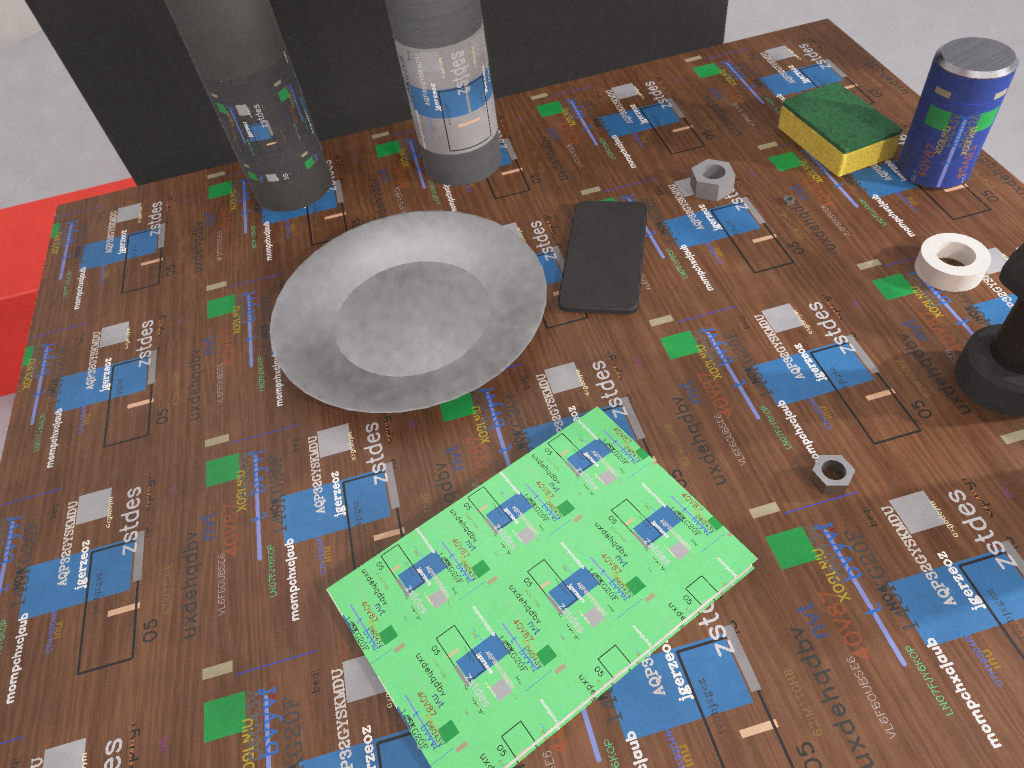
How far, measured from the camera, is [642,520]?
0.526 metres

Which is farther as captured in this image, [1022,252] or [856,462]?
[856,462]

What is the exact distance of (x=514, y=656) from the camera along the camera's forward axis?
47.7cm

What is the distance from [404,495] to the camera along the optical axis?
1.897 feet

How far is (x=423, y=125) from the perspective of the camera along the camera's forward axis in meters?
0.770

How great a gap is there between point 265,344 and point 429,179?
0.886 ft

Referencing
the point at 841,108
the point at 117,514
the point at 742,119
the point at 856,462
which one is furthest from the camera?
the point at 742,119

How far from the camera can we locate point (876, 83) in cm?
84.9

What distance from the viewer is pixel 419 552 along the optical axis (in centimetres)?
53.0

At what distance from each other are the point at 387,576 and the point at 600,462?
17.5 centimetres

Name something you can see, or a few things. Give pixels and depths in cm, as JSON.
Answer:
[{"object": "nut", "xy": [712, 180], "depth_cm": 74.2}, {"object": "sponge", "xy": [839, 128], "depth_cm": 75.0}]

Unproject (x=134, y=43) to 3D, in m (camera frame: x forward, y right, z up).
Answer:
(1.038, -0.525, 0.474)

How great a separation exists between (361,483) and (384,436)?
46 mm

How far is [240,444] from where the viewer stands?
627 mm

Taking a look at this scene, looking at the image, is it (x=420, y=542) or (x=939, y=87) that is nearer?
(x=420, y=542)

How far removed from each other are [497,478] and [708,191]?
0.384 meters

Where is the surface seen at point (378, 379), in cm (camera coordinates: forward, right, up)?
(64.7, -11.6, 0.4)

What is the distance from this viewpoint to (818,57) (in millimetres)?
895
